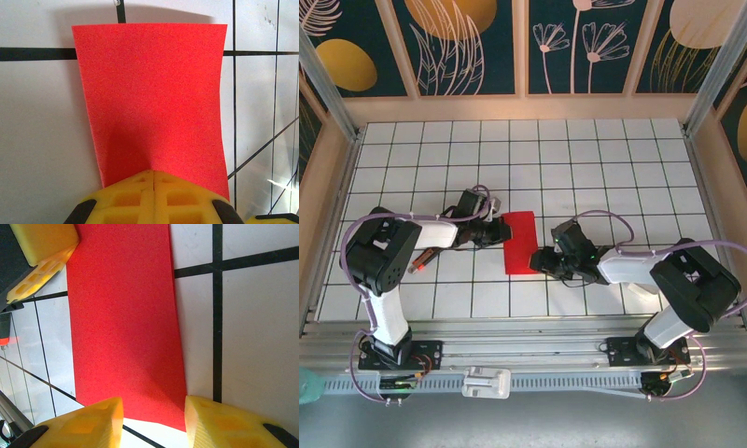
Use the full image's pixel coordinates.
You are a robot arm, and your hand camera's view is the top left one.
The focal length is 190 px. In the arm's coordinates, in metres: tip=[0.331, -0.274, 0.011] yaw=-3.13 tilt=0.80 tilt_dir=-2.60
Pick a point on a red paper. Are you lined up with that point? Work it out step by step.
Red paper: pixel (149, 94)
Spot straight below the gripper: (148, 178)
Gap right in the picture ≈ -0.004 m
Gap up in the picture ≈ 0.043 m
Picture right, in the arm's axes = (cos(yaw), sin(yaw)) = (cos(-3.13), sin(-3.13)) = (-1.000, -0.012)
Picture up, in the arm's axes = (-sin(yaw), cos(yaw)) = (0.012, -1.000)
Move = gap right × picture right + gap up × picture up = -0.004 × (-1.000, -0.012) + 0.043 × (0.012, -1.000) = (0.005, -0.043) m
Goal = tip + move = (0.331, -0.274) + (0.005, -0.043) = (0.336, -0.317) m
Distance to move = √(0.005² + (-0.043)²) = 0.043 m
Lined up (within 0.02 m)? 0.043 ≥ 0.02, so no
